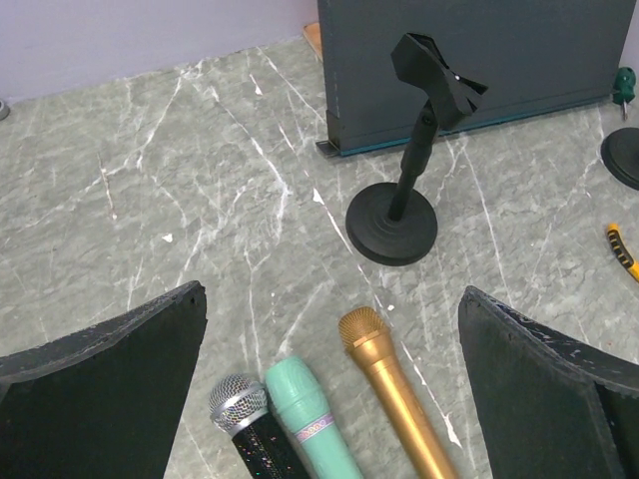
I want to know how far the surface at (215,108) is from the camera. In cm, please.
approximately 59.1cm

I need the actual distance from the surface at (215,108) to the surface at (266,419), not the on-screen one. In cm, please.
approximately 40.8cm

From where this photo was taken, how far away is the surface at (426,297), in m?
approximately 0.472m

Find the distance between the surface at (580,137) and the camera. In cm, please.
approximately 60.9cm

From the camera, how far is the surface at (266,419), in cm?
approximately 37.3cm

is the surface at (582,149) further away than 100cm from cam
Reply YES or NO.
NO

